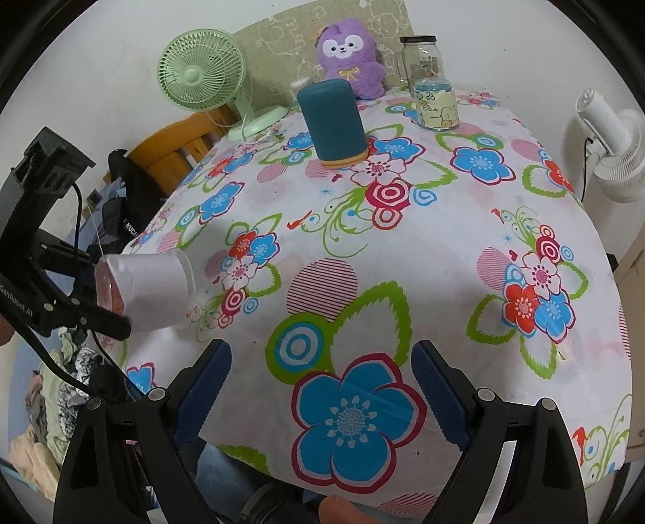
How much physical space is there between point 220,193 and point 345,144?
218 millimetres

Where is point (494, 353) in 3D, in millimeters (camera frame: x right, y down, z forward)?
(110, 50, 125)

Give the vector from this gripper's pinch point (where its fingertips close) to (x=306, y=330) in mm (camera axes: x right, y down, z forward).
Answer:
(-12, 4, 51)

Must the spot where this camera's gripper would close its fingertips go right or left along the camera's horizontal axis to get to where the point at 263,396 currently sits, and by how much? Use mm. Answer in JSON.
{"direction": "left", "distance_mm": 42}

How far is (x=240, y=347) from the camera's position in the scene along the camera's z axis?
0.189 metres

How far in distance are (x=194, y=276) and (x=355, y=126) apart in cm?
25.7

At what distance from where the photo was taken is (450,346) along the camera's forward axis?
139 mm

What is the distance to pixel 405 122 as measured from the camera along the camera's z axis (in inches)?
12.81

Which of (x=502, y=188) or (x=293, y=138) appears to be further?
(x=293, y=138)

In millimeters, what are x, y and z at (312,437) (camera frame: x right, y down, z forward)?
(-5, 102, 133)

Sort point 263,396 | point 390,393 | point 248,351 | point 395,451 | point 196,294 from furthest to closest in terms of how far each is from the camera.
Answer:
point 196,294
point 248,351
point 263,396
point 390,393
point 395,451

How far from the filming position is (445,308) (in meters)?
0.154

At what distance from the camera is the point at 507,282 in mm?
145

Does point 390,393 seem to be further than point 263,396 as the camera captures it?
No

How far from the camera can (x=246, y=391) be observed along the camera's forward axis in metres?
0.165

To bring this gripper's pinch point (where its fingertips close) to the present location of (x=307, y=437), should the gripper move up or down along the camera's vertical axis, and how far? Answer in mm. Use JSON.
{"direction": "down", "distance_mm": 67}

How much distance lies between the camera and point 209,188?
1.308ft

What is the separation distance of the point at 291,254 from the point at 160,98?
87.4 cm

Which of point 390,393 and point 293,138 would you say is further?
point 293,138

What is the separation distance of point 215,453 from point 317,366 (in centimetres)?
31.7

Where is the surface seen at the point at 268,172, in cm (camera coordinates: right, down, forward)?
(-7.9, -15.5, 34.5)

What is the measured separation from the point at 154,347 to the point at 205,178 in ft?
1.175

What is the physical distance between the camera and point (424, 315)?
15.7cm

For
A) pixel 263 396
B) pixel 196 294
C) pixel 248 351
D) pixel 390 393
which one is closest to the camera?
pixel 390 393

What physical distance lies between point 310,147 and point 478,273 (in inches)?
12.25

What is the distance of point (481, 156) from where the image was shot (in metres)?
0.230

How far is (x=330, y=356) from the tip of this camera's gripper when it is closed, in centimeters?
3.9
